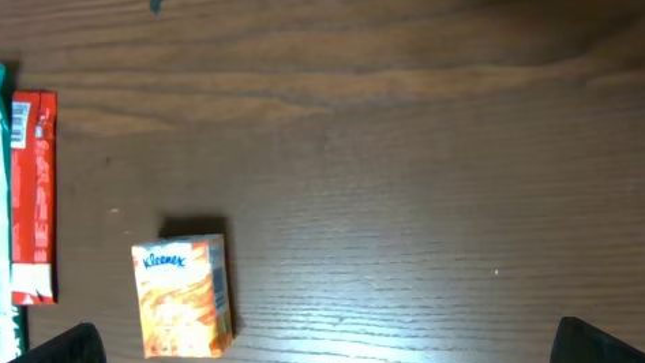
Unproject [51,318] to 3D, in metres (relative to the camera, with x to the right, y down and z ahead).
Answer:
(-0.204, 0.103, 0.326)

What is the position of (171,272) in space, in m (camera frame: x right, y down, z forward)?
(-0.091, 0.055, 0.265)

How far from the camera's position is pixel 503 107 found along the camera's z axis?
0.244 metres

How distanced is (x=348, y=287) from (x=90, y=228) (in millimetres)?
189

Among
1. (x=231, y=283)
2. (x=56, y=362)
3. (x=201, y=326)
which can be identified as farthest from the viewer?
(x=231, y=283)

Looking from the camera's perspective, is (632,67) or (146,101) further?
(146,101)

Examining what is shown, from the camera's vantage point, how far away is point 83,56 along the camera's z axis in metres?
0.306

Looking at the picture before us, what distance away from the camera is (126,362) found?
1.022 feet

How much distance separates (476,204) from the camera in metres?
0.250

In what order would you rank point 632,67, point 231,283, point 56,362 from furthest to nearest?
point 231,283, point 632,67, point 56,362

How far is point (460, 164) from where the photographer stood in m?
0.251

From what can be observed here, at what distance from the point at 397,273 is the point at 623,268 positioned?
12.0cm

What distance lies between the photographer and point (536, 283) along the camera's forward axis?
0.244 metres

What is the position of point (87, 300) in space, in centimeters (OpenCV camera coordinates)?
(-17.1, 8.7, 31.6)

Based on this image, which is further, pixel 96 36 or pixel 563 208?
pixel 96 36

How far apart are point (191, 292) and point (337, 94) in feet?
0.483

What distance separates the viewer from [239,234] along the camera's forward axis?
0.285 m

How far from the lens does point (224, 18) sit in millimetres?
280

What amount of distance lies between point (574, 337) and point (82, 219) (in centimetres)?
31.7

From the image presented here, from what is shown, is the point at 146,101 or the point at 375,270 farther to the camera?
the point at 146,101

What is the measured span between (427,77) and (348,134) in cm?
5.5

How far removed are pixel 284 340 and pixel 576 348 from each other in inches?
8.64

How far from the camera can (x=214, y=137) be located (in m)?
0.286
